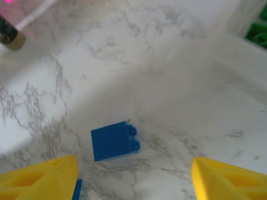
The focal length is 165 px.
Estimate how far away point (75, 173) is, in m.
0.092
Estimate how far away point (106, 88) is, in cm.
21.9
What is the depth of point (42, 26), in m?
0.288
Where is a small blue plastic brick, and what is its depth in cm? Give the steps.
Pixel: (113, 141)
Endpoints: (92, 146), (135, 135)
Size in pixels = √((135 - 92)² + (146 - 135)²) = 44 px
Actual size ≈ 4.5 cm
Distance = focal length · actual size / size in pixels = 165 · 4.5 / 44 = 16.9 cm
